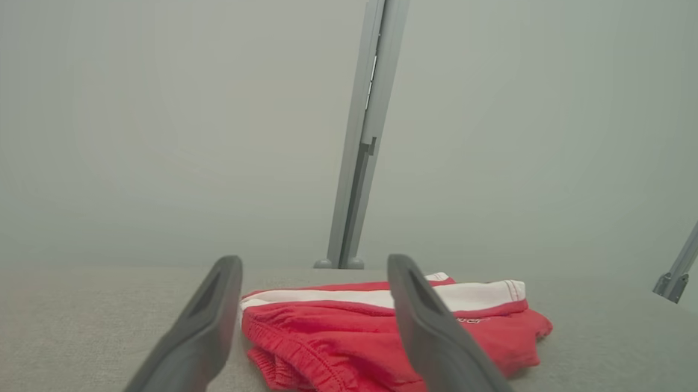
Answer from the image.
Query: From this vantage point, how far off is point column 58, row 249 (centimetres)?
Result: 61.2 centimetres
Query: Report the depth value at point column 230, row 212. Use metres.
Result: 0.681 metres
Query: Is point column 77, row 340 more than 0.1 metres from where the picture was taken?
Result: Yes
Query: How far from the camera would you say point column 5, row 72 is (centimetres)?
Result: 52.0 centimetres
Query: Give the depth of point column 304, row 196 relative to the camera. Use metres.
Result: 0.714 metres
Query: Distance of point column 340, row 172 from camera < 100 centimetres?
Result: Yes
